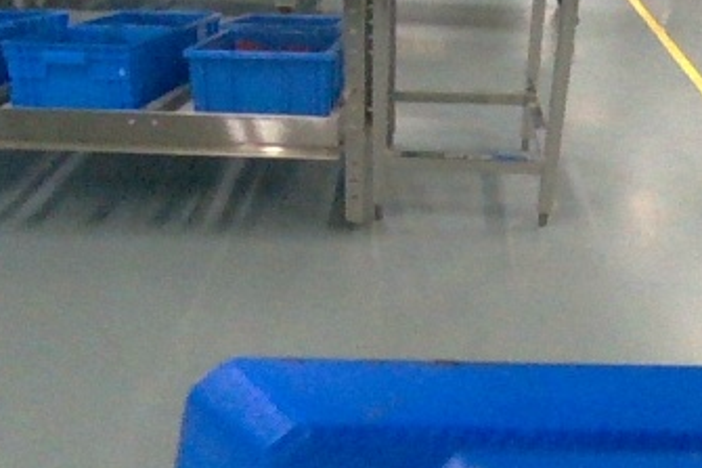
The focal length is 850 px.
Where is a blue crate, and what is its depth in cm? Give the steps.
Position in the image: (260, 68)
Opposite edges: (191, 70), (340, 70)
Apparent span = 340 - 191 = 149 px
Real span ≈ 35.5 cm
Distance = focal length · real span / apparent span = 850 · 35.5 / 149 = 202.5 cm
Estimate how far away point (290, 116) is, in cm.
205.7
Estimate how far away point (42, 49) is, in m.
2.035
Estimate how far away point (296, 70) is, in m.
2.027
